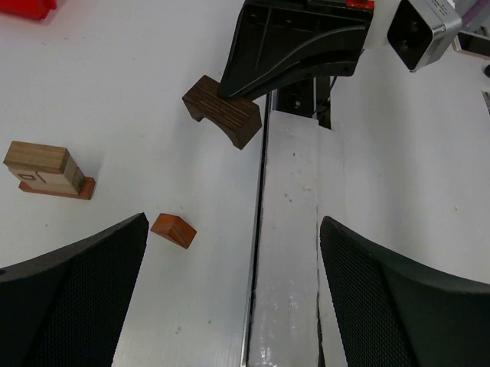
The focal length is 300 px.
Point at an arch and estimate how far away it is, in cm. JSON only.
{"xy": [222, 110], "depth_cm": 23.7}
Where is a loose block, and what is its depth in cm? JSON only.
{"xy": [174, 230], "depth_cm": 40.1}
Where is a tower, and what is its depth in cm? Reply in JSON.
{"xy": [45, 170], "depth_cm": 34.5}
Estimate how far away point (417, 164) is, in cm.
58.0
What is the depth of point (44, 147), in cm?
34.7
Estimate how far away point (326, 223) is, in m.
0.138
